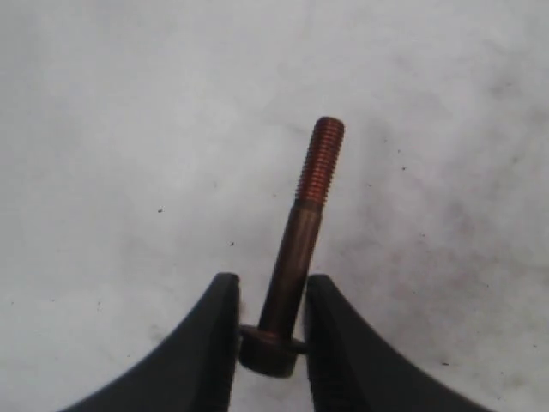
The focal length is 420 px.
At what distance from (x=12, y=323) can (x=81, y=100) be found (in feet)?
0.41

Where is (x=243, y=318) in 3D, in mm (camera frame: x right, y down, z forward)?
(-15, 63, 202)

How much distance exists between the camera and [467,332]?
19.4 centimetres

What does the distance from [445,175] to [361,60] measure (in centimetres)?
5.6

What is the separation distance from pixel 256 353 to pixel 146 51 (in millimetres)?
115

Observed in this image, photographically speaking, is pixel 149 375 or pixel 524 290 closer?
pixel 149 375

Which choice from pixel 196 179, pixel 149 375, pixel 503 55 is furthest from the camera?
pixel 196 179

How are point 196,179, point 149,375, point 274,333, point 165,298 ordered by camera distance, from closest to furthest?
point 149,375 → point 274,333 → point 196,179 → point 165,298

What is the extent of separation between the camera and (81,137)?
17.3 centimetres

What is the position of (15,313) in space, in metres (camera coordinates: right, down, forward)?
(-0.129, 0.063, 0.211)

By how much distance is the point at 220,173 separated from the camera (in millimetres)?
174

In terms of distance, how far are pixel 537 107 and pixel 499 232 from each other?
5.1 centimetres

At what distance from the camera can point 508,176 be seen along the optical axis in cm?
16.5

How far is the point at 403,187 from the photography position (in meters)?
0.17

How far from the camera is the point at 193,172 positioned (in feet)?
0.57

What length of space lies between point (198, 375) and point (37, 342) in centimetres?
19.1

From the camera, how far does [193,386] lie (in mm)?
65

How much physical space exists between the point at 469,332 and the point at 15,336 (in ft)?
0.73

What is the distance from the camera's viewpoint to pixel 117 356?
0.22m

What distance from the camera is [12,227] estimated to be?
0.19m

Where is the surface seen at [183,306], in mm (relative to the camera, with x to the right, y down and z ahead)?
(-44, 57, 202)

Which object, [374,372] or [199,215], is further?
[199,215]

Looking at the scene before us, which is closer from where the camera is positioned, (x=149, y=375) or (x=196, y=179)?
(x=149, y=375)
